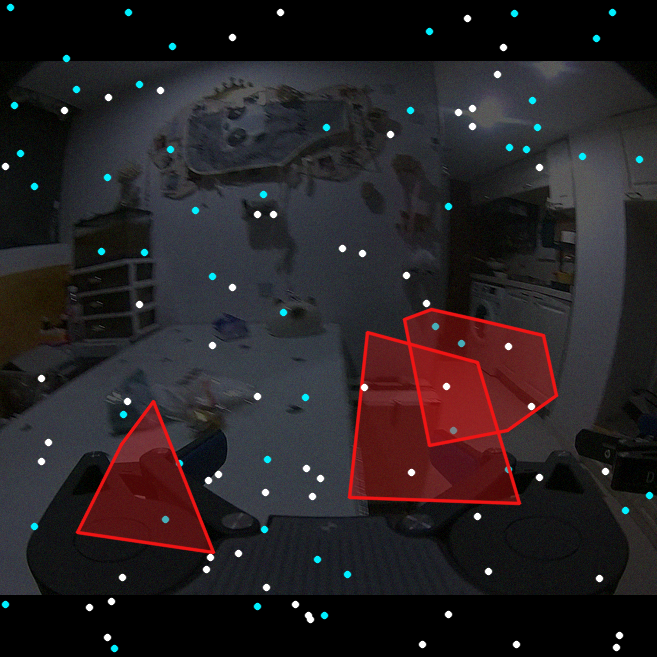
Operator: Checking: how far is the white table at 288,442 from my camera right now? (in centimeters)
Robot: Approximately 42 centimetres
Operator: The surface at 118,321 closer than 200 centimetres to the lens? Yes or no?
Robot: Yes
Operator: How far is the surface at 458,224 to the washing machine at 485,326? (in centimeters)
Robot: Approximately 120 centimetres
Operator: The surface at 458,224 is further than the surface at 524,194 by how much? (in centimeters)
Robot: Approximately 97 centimetres
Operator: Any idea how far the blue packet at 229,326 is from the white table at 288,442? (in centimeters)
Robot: Approximately 59 centimetres
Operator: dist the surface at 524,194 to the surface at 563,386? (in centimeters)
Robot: Approximately 163 centimetres
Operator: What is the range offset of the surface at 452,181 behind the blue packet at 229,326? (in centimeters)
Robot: Approximately 183 centimetres
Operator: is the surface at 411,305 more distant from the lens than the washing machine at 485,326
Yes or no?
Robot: No
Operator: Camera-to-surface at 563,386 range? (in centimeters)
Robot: Approximately 152 centimetres
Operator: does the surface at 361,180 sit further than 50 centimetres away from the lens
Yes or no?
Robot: Yes
